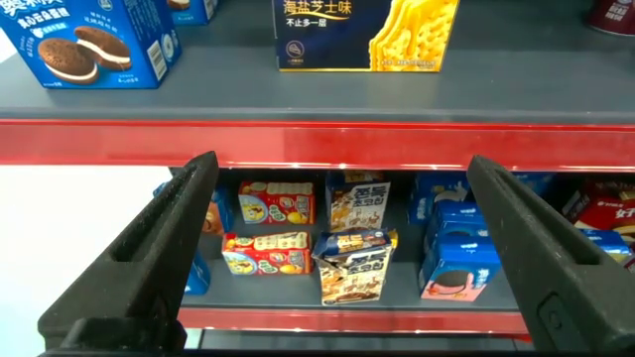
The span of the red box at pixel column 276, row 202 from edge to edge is 83 mm.
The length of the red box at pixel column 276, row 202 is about 143 mm.
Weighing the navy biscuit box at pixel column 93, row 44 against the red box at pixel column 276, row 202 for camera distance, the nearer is the navy biscuit box.
